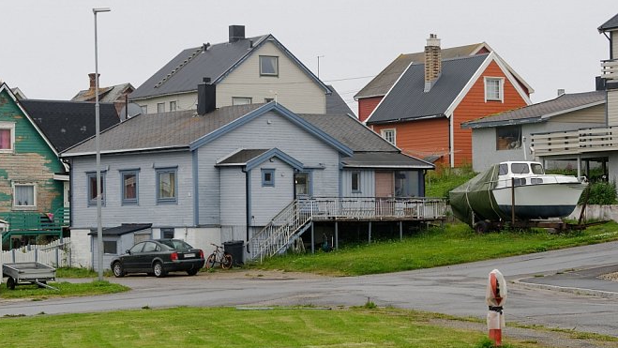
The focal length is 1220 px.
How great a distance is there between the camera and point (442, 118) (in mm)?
72773

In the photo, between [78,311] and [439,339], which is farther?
[78,311]

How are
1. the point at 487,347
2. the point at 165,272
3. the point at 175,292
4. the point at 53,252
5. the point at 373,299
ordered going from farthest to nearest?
the point at 53,252 > the point at 165,272 > the point at 175,292 > the point at 373,299 > the point at 487,347

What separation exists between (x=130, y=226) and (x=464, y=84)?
1081 inches

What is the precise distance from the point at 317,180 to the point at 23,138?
15.6 metres

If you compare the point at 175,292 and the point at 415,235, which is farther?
the point at 415,235

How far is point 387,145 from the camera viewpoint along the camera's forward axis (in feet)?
204

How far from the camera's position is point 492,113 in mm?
75023

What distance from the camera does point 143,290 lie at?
39617 millimetres

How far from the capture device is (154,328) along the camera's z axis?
23361 mm

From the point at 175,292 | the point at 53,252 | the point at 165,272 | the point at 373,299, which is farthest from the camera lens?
the point at 53,252

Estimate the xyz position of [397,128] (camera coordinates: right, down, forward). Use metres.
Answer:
(5.47, -2.85, 76.21)

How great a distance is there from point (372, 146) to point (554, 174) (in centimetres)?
1006

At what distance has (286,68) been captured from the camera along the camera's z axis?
3087 inches

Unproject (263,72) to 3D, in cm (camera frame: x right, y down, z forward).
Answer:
(-286, -643, 7738)

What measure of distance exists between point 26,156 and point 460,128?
26041 millimetres

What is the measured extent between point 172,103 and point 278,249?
96.4 feet

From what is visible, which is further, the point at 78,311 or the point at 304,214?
the point at 304,214

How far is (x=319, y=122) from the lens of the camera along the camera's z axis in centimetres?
6630

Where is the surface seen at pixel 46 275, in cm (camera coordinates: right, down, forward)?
(-898, 347, 4125)

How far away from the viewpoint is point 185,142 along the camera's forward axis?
52505mm

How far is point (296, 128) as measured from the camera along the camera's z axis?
55213 mm

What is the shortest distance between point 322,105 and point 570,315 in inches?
2224
